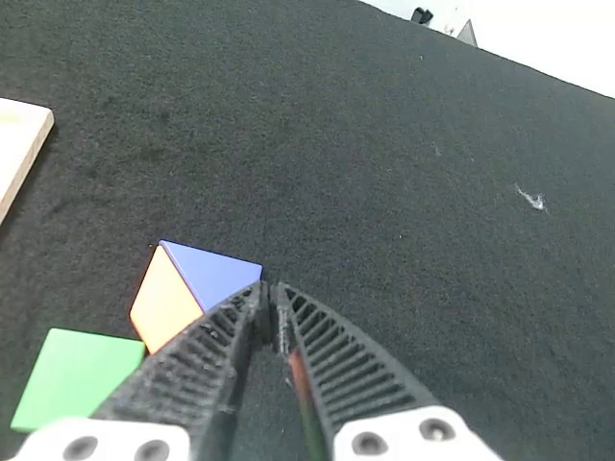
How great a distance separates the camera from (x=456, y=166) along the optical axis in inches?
10.77

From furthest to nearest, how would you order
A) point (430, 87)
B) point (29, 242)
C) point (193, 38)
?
point (430, 87), point (193, 38), point (29, 242)

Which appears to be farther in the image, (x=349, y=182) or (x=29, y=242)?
(x=349, y=182)

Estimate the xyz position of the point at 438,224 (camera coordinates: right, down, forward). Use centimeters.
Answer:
(7.6, 0.0, 24.3)

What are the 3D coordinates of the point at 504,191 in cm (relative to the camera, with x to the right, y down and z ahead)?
(12.5, -2.0, 27.2)

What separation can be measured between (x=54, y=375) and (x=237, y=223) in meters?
0.096

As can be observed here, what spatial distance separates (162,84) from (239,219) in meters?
0.098

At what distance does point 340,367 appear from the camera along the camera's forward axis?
92 millimetres

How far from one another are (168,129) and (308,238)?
0.313 feet

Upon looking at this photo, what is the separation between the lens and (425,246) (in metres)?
0.232

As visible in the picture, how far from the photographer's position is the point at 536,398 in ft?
0.657

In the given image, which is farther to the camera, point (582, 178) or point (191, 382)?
point (582, 178)

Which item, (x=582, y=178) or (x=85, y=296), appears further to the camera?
(x=582, y=178)

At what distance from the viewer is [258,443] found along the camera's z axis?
0.164 meters

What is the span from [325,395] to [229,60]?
0.237 m

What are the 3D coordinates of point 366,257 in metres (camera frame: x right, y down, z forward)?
(0.032, 0.017, 0.219)

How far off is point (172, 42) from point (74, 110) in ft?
0.262

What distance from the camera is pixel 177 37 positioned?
27.4cm

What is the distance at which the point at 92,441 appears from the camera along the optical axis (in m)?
0.072

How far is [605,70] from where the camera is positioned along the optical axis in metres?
0.644

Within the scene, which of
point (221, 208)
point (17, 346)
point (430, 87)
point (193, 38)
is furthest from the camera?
point (430, 87)

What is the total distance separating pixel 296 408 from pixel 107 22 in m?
0.246

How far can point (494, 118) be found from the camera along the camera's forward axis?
0.312 m
